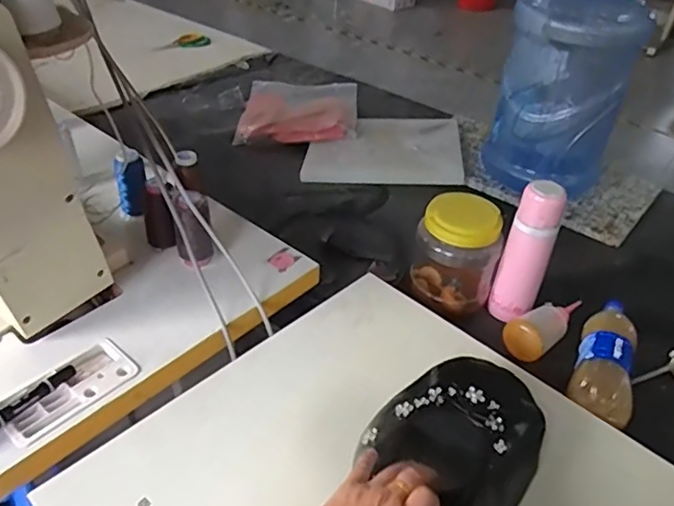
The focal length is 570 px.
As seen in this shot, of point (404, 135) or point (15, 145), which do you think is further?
point (404, 135)

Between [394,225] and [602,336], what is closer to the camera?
[602,336]

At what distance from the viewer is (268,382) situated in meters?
0.733

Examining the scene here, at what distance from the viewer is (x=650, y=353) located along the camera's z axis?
0.850 m

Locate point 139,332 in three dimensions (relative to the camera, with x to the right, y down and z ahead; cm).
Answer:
(-26.0, 10.5, 75.9)

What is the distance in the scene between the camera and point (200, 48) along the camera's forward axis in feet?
5.721

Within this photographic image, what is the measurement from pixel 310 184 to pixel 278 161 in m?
0.104

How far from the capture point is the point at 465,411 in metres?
0.629

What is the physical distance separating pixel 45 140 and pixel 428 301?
0.605 meters

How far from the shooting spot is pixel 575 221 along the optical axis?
111.0cm

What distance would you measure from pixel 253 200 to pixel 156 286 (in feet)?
1.094

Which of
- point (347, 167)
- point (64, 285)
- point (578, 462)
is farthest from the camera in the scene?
point (347, 167)

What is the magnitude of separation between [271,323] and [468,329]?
1.074 ft

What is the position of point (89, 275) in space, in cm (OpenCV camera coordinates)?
(-32.1, 2.8, 74.5)

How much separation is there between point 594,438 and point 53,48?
0.750m

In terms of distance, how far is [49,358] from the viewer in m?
0.709

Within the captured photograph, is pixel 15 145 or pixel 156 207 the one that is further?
pixel 156 207

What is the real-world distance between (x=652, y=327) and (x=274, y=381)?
60.2 centimetres

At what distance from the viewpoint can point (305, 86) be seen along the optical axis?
61.74 inches

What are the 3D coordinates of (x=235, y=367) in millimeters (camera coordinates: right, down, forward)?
(-131, 147, 738)

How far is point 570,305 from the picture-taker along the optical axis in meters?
0.921

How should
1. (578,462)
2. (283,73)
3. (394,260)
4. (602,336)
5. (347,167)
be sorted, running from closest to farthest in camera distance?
(578,462)
(602,336)
(394,260)
(347,167)
(283,73)

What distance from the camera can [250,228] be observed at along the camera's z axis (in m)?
0.948
